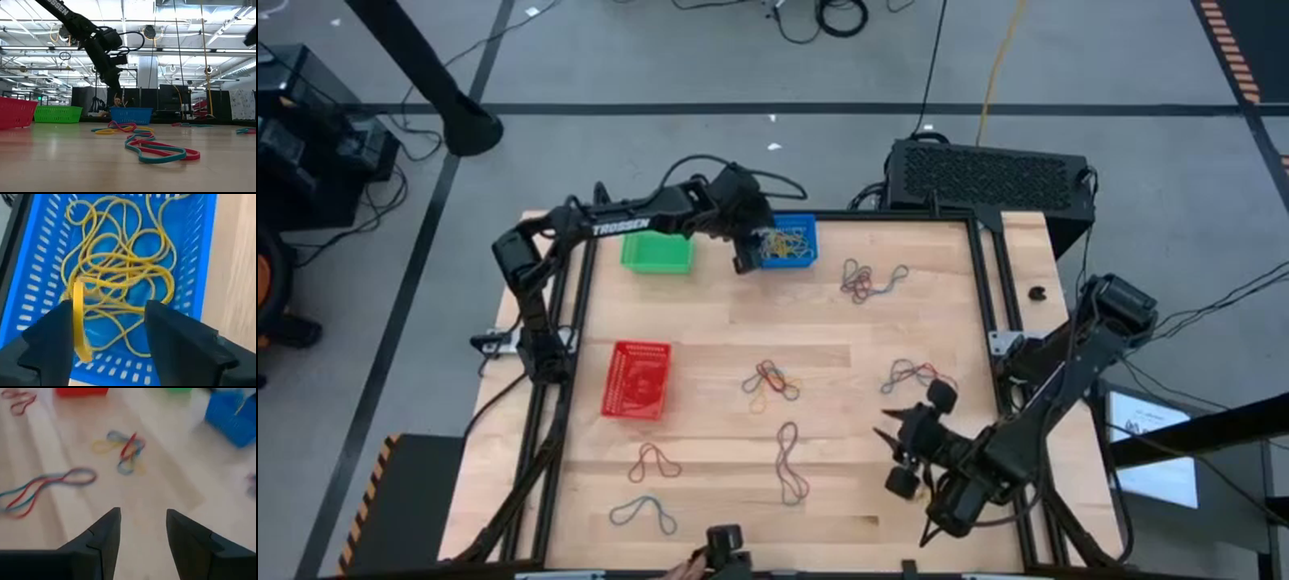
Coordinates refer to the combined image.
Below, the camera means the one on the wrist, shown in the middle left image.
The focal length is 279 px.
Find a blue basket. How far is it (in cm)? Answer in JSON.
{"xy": [42, 265], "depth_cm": 19.8}
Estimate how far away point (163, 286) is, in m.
0.207
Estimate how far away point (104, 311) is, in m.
0.210
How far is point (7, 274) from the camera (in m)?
0.224
